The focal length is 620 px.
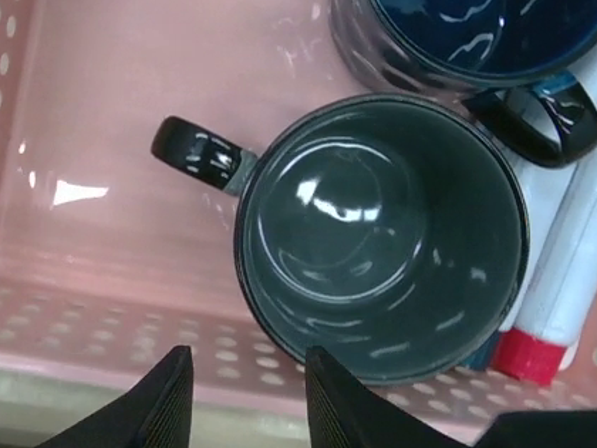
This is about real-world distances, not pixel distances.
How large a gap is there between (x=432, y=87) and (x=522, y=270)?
0.066 metres

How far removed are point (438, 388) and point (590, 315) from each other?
0.315 ft

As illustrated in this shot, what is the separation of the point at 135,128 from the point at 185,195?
36 millimetres

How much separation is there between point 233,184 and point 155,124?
0.285 ft

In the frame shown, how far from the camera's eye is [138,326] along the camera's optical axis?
0.771 ft

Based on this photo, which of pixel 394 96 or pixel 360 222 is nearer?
pixel 394 96

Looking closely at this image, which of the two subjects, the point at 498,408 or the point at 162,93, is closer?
the point at 498,408

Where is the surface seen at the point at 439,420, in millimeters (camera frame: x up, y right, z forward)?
(-65, 46, 209)

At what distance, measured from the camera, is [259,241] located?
0.196 m

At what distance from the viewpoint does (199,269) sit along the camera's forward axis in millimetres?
270

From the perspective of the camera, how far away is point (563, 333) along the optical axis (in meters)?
0.264

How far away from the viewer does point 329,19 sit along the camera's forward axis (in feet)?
0.871

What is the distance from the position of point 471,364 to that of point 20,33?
0.230 m

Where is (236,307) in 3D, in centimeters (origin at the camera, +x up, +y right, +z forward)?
(-3.7, -2.8, 27.4)

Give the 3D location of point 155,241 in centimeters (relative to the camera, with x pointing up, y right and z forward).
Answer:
(-0.7, -6.3, 26.6)

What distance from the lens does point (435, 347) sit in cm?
19.8

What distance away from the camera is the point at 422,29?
10.54 inches

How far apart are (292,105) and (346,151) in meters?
0.035

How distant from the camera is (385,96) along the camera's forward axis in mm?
188

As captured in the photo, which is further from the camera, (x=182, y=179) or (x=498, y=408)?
(x=182, y=179)

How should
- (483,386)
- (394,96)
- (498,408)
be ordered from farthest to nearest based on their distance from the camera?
(483,386)
(498,408)
(394,96)

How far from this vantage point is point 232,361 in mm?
219

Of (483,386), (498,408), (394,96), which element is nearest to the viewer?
(394,96)
